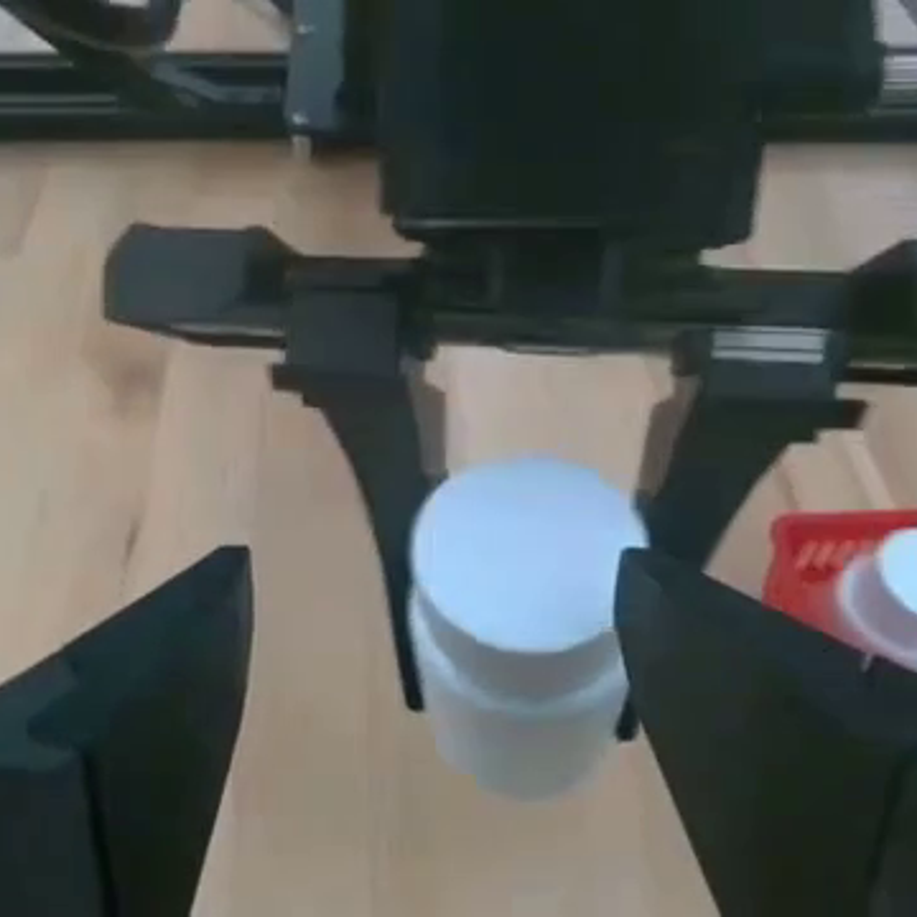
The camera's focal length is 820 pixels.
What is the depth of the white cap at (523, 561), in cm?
13.6
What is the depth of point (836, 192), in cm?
49.5
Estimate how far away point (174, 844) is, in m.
0.077
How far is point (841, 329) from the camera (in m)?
0.155
